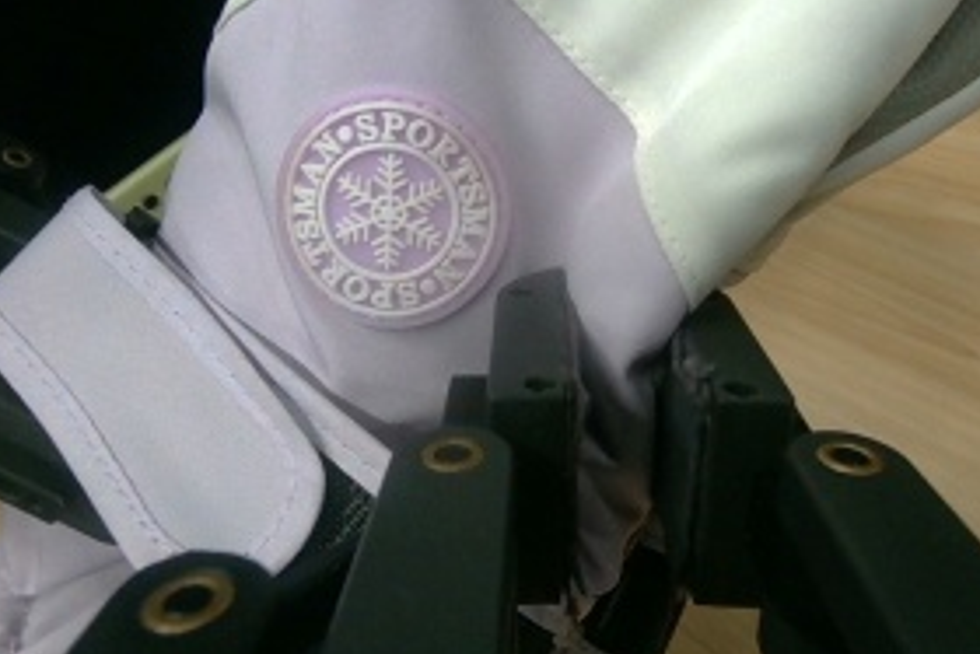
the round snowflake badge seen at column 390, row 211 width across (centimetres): 2.8
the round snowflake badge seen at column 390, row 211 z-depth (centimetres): 9.4
